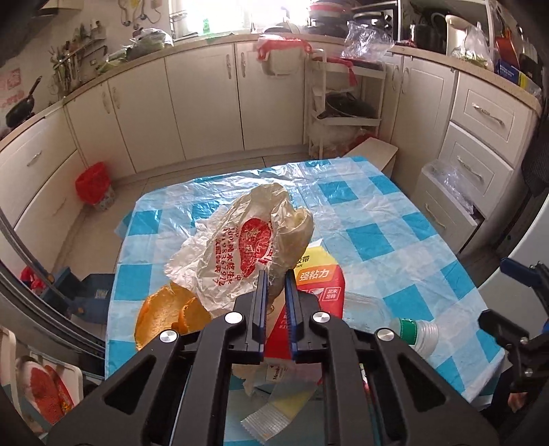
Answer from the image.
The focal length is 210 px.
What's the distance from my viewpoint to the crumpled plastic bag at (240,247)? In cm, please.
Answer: I'd estimate 13.7 cm.
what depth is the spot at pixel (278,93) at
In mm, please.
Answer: Around 1005 mm.
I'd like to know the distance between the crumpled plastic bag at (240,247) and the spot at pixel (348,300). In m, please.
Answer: 0.101 m
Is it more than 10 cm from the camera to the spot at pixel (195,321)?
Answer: yes
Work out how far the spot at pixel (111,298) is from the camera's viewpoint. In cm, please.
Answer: Estimated at 20.9 cm.
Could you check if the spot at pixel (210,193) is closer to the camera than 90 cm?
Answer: yes
